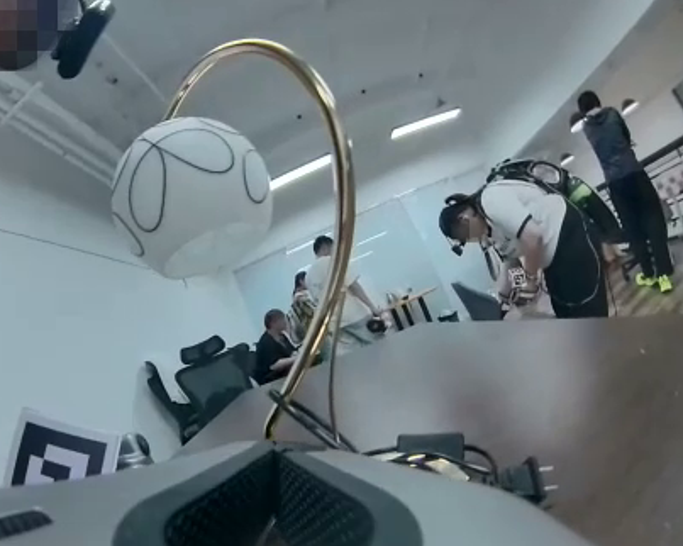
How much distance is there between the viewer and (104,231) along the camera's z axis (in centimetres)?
170.8

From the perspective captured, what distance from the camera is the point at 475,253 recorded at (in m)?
4.402

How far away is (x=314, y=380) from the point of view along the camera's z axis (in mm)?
747

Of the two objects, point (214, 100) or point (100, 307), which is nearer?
point (100, 307)

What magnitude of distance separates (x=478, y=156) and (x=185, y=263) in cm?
581.1

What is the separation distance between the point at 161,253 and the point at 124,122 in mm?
2834

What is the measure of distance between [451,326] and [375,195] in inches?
161.40

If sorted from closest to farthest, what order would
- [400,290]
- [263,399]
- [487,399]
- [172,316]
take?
[487,399] → [263,399] → [172,316] → [400,290]

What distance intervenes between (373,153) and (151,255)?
5.036m

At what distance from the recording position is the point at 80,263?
4.267 ft

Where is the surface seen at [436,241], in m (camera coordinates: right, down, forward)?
(1.596, -0.541, 4.410)

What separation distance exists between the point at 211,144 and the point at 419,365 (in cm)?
52.7

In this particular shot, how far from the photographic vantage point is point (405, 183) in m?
4.612

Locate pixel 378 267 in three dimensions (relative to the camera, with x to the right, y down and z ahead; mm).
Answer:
(608, -100, 4291)

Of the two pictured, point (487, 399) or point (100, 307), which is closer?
point (487, 399)

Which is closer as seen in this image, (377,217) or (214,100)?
(214,100)

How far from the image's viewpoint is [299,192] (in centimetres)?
446.9

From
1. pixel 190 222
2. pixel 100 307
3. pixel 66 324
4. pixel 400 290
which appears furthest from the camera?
pixel 400 290

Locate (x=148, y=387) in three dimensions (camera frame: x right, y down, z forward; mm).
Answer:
(-1447, 849, 1453)

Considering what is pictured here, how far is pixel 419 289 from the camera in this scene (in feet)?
13.863

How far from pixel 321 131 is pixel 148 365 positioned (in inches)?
149.35

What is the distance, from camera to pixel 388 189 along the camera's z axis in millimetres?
4573

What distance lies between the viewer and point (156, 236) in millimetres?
135
